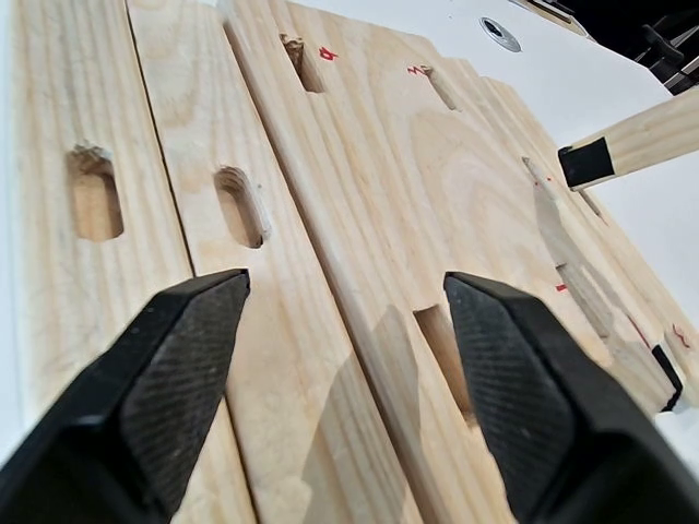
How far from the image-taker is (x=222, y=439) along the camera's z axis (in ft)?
0.26

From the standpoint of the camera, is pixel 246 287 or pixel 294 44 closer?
pixel 246 287

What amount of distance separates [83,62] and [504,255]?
171 millimetres

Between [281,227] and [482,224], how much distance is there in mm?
93

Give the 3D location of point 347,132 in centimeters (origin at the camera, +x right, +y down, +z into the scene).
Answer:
(0.0, -5.8, 13.8)

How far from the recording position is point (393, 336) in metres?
0.10

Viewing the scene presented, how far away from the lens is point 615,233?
0.21 m

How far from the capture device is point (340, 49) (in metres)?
0.17

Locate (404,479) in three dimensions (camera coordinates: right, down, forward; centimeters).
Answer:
(1.6, 5.6, 9.0)

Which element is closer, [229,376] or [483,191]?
[229,376]

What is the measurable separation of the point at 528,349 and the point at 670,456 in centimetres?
2.2

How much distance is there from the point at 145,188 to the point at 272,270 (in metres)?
0.04

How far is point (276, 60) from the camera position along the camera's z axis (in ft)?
0.46

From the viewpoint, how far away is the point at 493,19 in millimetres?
396

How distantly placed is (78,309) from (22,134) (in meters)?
0.05

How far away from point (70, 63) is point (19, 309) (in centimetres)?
8.2

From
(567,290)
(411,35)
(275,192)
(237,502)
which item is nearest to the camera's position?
(237,502)

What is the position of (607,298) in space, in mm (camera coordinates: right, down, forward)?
(131, 14, 167)

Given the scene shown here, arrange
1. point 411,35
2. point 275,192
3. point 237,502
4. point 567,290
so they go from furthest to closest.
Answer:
point 411,35 → point 567,290 → point 275,192 → point 237,502

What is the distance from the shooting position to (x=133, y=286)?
0.281 ft

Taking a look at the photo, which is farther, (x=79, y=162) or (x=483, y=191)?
(x=483, y=191)

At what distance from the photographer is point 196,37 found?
13.1 centimetres

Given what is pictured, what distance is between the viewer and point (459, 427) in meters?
0.10
